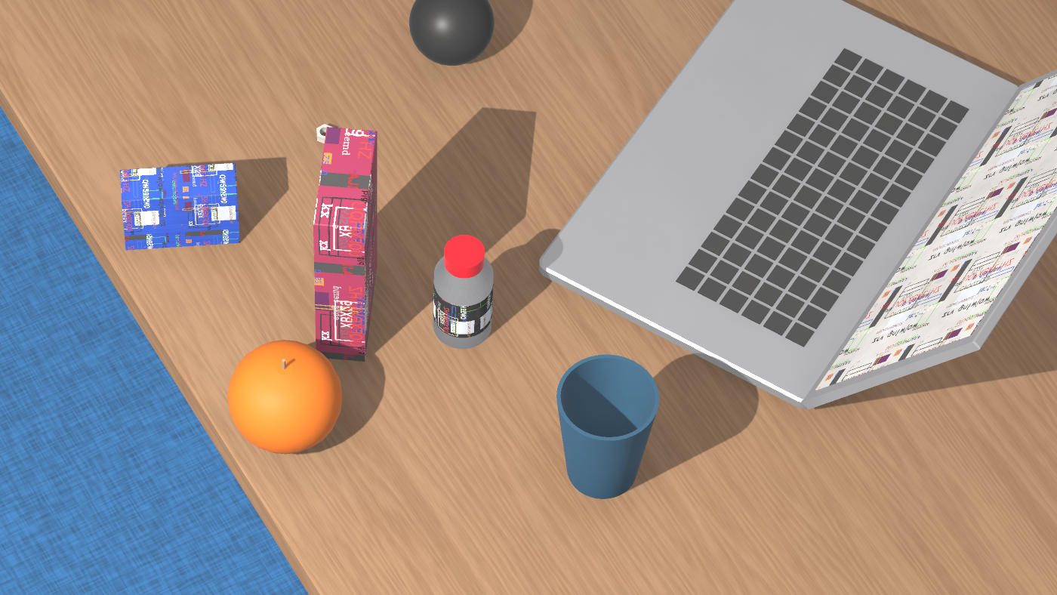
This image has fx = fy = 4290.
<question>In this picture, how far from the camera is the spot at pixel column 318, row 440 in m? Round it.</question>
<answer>Approximately 3.1 meters.</answer>
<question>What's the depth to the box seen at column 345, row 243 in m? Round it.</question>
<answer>Approximately 3.1 meters.</answer>
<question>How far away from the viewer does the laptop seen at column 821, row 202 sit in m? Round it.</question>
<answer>Approximately 3.3 meters.</answer>
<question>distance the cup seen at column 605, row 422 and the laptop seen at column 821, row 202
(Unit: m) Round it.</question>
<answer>Approximately 0.3 meters.</answer>
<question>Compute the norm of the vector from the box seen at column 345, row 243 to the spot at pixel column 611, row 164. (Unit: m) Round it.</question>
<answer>Approximately 0.3 meters.</answer>
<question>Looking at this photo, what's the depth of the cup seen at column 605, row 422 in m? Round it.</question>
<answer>Approximately 3.1 meters.</answer>
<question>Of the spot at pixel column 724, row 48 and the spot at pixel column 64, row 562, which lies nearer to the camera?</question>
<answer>The spot at pixel column 724, row 48.</answer>
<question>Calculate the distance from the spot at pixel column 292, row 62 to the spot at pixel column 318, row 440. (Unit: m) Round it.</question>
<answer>Approximately 0.4 meters.</answer>
